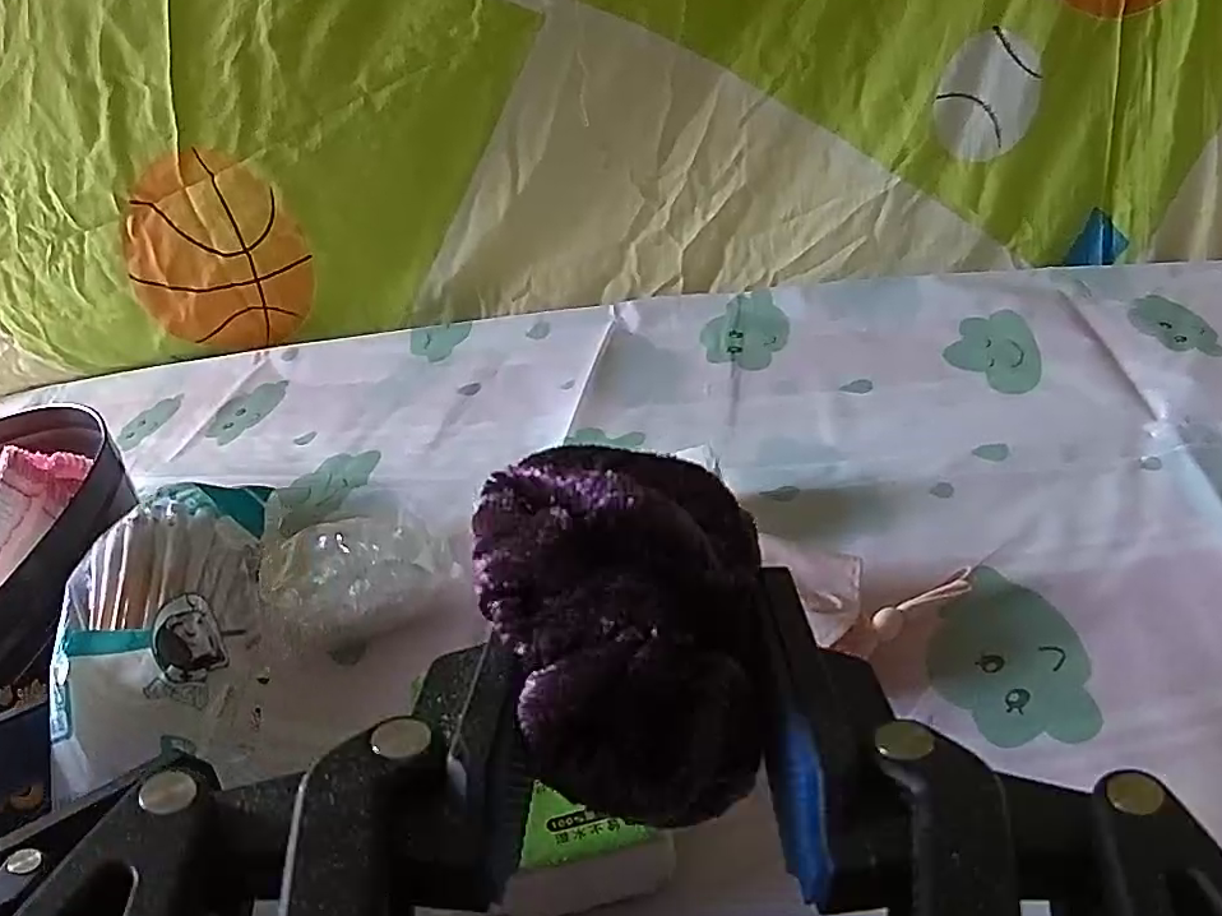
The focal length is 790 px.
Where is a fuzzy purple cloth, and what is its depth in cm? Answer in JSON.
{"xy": [618, 565], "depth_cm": 9.3}
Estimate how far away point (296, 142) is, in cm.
39.1
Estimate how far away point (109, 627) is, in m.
0.145
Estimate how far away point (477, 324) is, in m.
0.452
